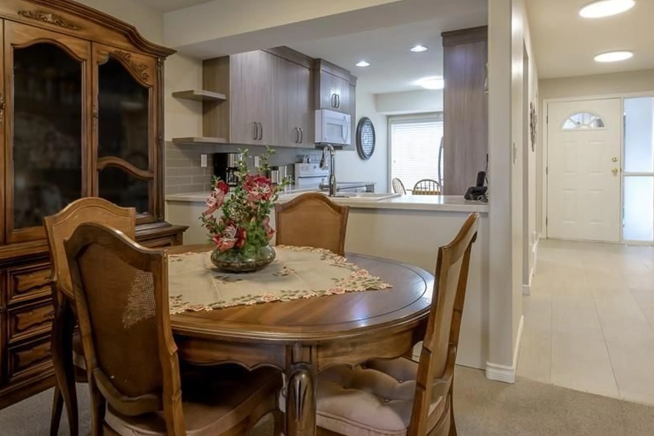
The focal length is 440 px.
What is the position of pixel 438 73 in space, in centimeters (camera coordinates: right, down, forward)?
(154, -203, 599)

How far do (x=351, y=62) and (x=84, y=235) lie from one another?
473cm

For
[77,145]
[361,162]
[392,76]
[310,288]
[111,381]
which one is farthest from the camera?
[361,162]

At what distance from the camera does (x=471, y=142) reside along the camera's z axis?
13.9 ft

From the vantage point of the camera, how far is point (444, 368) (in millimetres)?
1483

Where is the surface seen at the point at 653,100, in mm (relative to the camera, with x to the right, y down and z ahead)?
(4441, -1626, 5984)

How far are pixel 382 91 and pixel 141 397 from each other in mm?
6854

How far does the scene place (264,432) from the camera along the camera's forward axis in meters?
2.03

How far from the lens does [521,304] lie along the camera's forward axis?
3436 millimetres

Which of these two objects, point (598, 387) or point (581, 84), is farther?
point (581, 84)

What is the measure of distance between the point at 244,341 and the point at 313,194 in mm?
1376

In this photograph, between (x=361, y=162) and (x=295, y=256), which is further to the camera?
(x=361, y=162)

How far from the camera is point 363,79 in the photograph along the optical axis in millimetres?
6400

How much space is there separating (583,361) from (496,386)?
673 millimetres

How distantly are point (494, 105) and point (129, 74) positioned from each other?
2.22m

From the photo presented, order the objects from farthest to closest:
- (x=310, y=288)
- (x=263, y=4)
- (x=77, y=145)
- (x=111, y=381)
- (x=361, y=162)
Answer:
(x=361, y=162) > (x=263, y=4) > (x=77, y=145) > (x=310, y=288) > (x=111, y=381)

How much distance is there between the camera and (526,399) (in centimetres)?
233

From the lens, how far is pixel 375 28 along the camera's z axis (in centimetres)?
296

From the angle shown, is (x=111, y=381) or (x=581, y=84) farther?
(x=581, y=84)

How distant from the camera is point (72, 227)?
6.42 feet

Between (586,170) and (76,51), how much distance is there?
660 cm

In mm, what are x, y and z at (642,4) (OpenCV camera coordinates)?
(2561, -1743, 3473)

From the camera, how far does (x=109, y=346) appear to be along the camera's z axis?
129 centimetres
